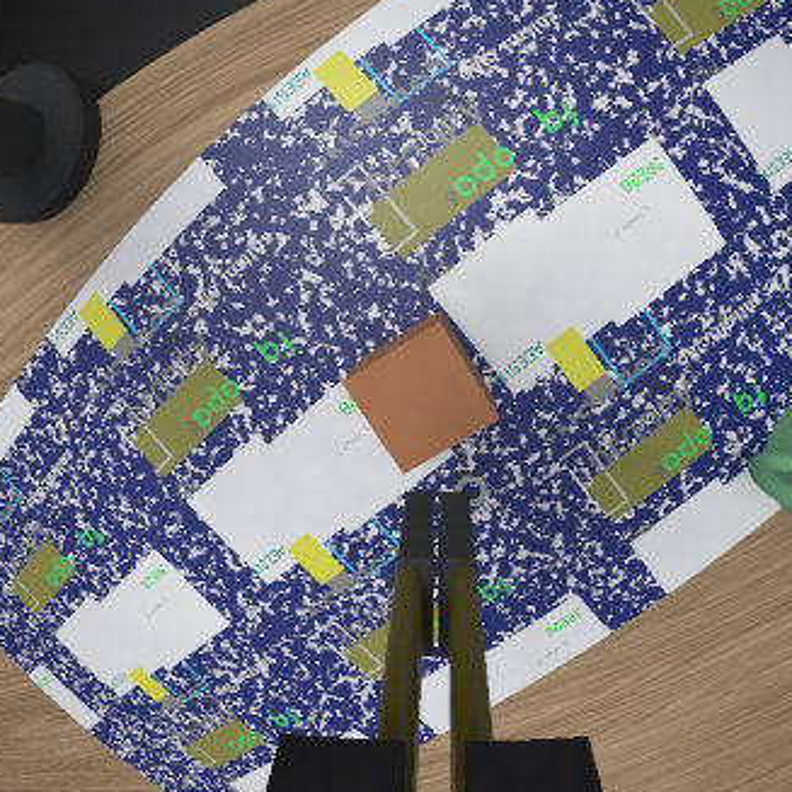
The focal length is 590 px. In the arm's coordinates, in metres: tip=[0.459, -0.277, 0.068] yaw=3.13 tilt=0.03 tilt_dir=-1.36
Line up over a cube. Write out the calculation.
Cube: at (422, 393)
Spot straight below the gripper: (440, 411)
Offset right in the image ≈ -0.007 m
Offset up in the image ≈ 0.008 m
Image right, in the arm's axes = (cos(yaw), sin(yaw)) = (cos(3.13), sin(3.13)) = (-1.000, 0.012)
Image up, in the arm's axes = (-sin(yaw), cos(yaw)) = (-0.012, -1.000)
Move = offset right · image right + offset up · image up = -0.007 · (-1.000, 0.012) + 0.008 · (-0.012, -1.000) = (0.007, -0.008) m
Target = tip + move = (0.459, -0.277) + (0.007, -0.008) = (0.466, -0.285) m
Length of the move = √(0.007² + (-0.008)²) = 0.011 m
Lined up before the move (within 0.02 m)? 0.011 < 0.02, so yes
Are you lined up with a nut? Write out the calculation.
Nut: at (473, 478)
Spot straight below the gripper: (440, 411)
Offset right in the image ≈ 0.017 m
Offset up in the image ≈ -0.045 m
Image right, in the arm's axes = (cos(yaw), sin(yaw)) = (cos(3.13), sin(3.13)) = (-1.000, 0.012)
Image up, in the arm's axes = (-sin(yaw), cos(yaw)) = (-0.012, -1.000)
Move = offset right · image right + offset up · image up = 0.017 · (-1.000, 0.012) + (-0.045) · (-0.012, -1.000) = (-0.016, 0.045) m
Target = tip + move = (0.459, -0.277) + (-0.016, 0.045) = (0.443, -0.232) m
Length of the move = √((-0.016)² + 0.045²) = 0.048 m
Lined up (within 0.02 m)? 0.048 ≥ 0.02, so no
